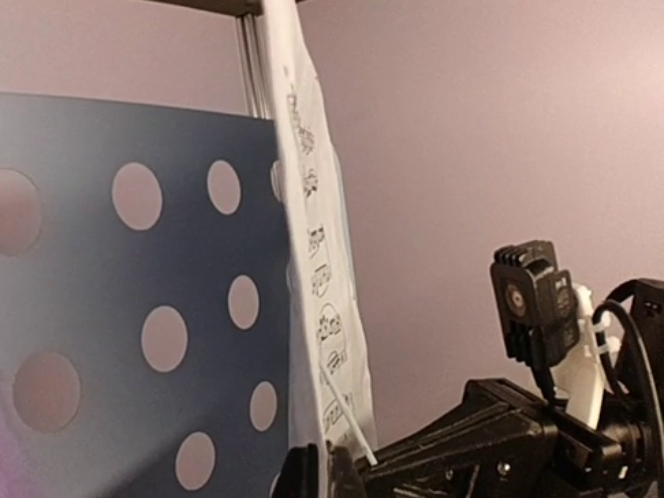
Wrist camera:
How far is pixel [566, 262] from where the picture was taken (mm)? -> 634 millimeters
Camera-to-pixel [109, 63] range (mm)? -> 570 millimeters
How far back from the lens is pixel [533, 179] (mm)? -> 630 millimeters
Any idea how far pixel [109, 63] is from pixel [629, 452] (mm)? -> 703 millimeters
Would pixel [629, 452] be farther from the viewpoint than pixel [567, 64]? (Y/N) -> N
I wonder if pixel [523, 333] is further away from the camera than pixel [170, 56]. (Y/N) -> N
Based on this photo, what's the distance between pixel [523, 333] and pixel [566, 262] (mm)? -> 512 millimeters
